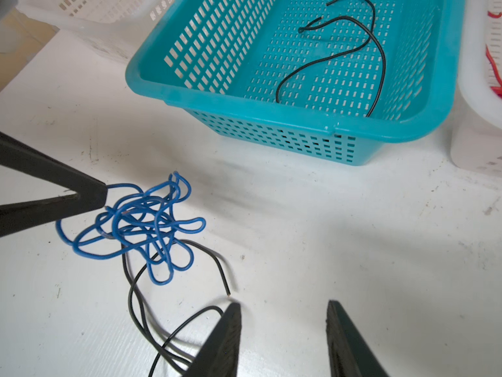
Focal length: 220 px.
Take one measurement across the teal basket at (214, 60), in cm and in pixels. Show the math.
Real size ≈ 25.2 cm
Edge pixels: (127, 82), (455, 82)
Size in the image = 455 − 127 = 328 px
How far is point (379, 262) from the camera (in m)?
0.199
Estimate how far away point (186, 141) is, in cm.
29.7
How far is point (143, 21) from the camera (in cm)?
25.5
